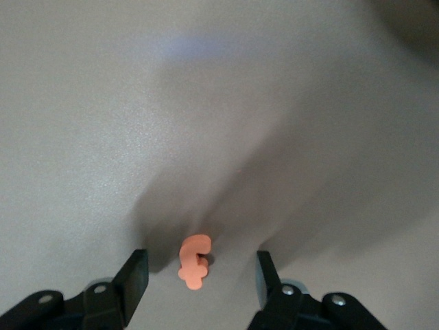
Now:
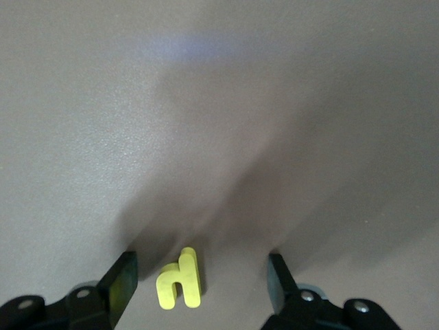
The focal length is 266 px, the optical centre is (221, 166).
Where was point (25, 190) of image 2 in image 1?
out of view
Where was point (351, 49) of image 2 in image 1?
[424, 248]
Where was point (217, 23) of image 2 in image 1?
[318, 225]
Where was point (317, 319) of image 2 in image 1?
on the gripper
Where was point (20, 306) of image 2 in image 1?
on the gripper
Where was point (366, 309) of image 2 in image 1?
on the gripper
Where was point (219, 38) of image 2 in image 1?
[318, 235]
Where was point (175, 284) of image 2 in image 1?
out of view
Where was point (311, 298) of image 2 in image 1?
on the gripper
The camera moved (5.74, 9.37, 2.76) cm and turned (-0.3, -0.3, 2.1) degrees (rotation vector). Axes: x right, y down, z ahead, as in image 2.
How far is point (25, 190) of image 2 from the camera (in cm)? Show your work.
In image 1: out of view, so can't triangulate
Depth ≈ 14.1 cm
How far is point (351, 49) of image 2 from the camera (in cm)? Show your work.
In image 1: (424, 248)
Lens distortion: small
With the camera's turn undone = (424, 248) rotated by (0.3, 0.3, -2.1) degrees = (429, 239)
Shift in y = 239 - 49 = 190 px
Pixels from centre = 239 - 166 = 73 px
Depth = (focal length × move down - pixels from centre × move ahead) / shift = (266 × 9.37 - 73 × 2.76) / 190 = (2492.42 - 201.48) / 190 = 2290.94 / 190 = 12.1 cm
